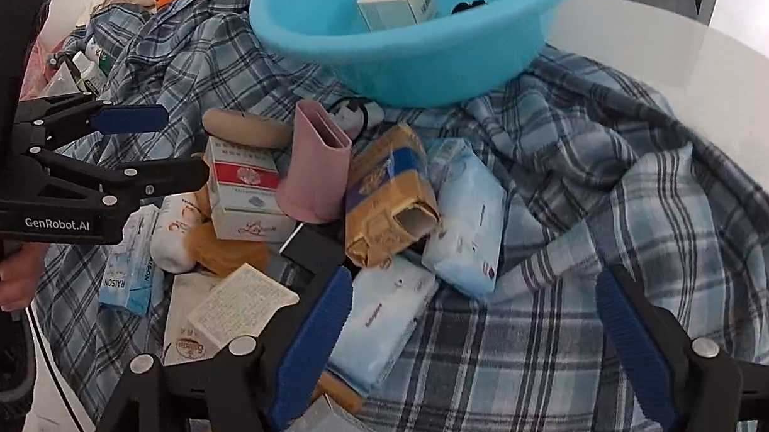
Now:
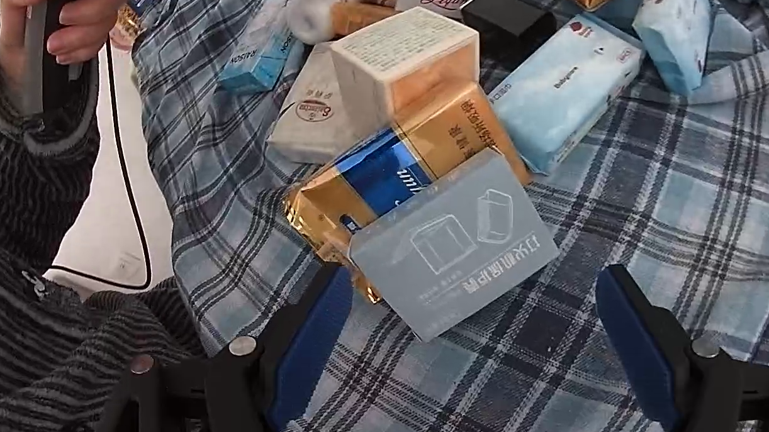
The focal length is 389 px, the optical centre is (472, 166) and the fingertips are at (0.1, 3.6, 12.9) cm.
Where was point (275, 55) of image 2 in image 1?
[142, 285]
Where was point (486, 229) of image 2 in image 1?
out of view
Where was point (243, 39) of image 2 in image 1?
[111, 260]
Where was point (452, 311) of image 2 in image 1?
out of view
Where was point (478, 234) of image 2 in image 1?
out of view
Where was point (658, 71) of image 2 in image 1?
[454, 288]
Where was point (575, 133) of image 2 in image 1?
[391, 357]
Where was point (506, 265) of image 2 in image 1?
out of view
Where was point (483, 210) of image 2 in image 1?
out of view
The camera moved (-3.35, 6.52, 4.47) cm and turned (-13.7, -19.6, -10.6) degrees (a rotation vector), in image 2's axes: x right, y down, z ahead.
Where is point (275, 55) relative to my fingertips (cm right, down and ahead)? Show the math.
In image 1: (142, 285)
Lens distortion: too large to triangulate
Depth by eye: about 23.0 cm
Right of the camera: about -13.2 cm
Down from the camera: about -7.4 cm
Offset = (right, down, depth) - fingertips = (-13.2, -7.4, 23.0) - (0.1, 3.6, 12.9) = (-13.3, -11.0, 10.1) cm
If I closed now, would that point be between the fingertips? no
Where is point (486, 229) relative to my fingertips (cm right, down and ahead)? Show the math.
In image 1: out of view, so can't triangulate
Depth by eye: about 13.0 cm
Right of the camera = (x - centre x) * depth / focal length = (486 - 472) * 13.0 / 389 = 0.5 cm
Down from the camera = (y - centre y) * depth / focal length = (229 - 166) * 13.0 / 389 = 2.1 cm
Offset = (right, down, depth) - fingertips = (0.5, 2.1, 13.0) - (0.1, 3.6, 12.9) = (0.4, -1.5, 0.1) cm
If I closed now, would that point be between the fingertips? maybe
